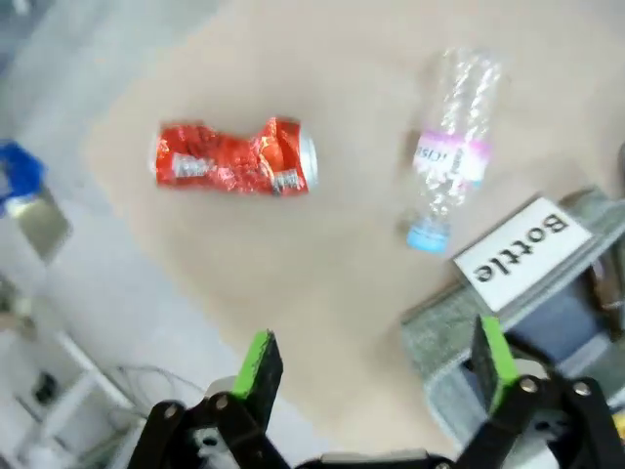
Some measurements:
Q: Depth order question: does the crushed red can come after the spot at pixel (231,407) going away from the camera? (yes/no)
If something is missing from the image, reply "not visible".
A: yes
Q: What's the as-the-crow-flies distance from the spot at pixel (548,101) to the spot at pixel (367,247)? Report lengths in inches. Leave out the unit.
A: 9.3
